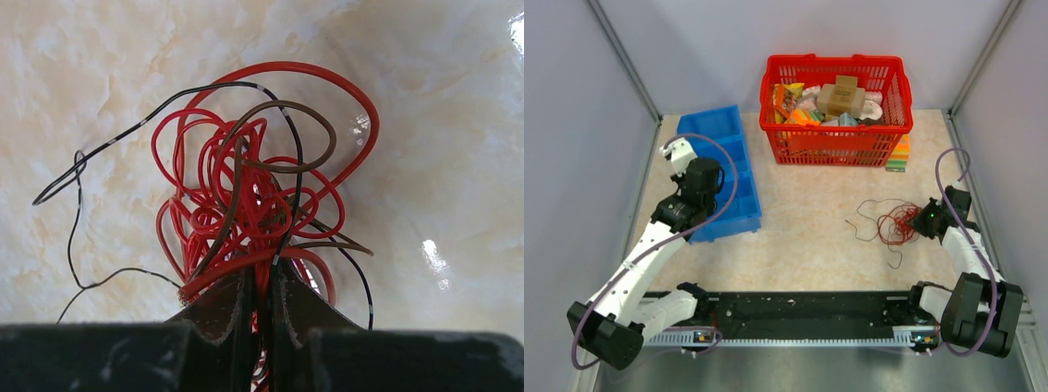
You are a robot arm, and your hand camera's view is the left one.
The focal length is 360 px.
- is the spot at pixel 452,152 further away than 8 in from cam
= No.
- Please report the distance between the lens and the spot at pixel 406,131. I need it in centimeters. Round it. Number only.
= 14
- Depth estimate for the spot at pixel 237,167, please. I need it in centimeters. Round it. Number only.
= 12
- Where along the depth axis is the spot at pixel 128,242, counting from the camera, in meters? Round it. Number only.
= 0.24
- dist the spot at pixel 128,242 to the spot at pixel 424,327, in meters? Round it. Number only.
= 0.18
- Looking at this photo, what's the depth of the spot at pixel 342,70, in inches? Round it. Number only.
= 6
